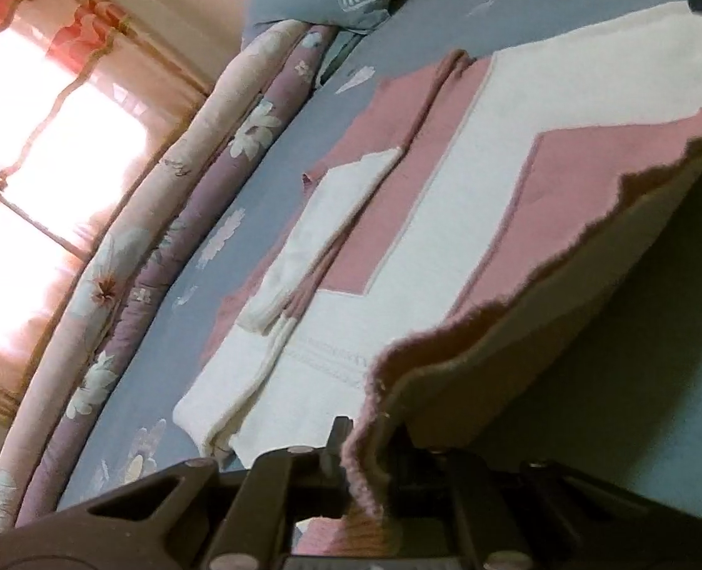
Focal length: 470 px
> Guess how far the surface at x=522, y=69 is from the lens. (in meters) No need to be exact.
0.35
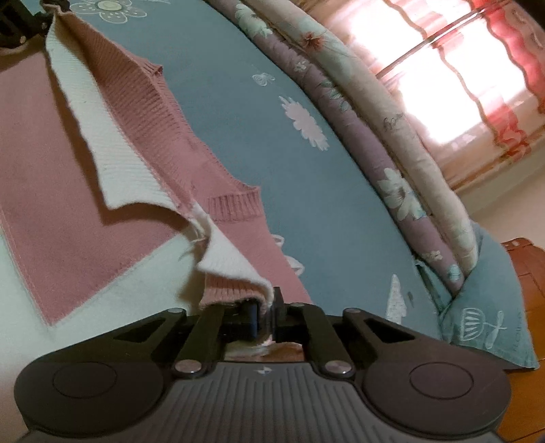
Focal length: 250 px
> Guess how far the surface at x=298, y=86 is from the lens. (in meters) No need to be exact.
0.64
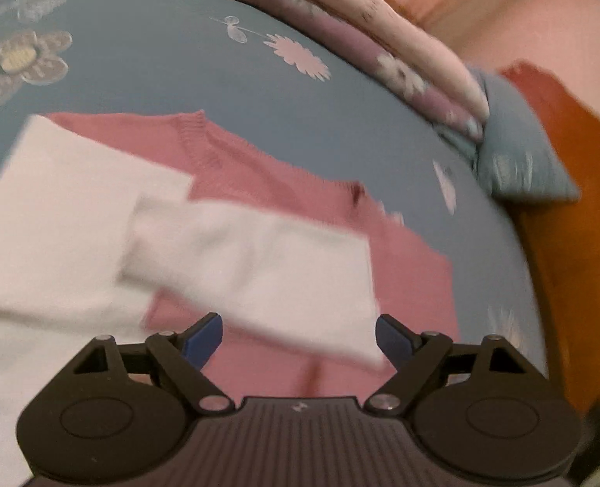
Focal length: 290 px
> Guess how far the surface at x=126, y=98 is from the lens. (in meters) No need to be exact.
0.22
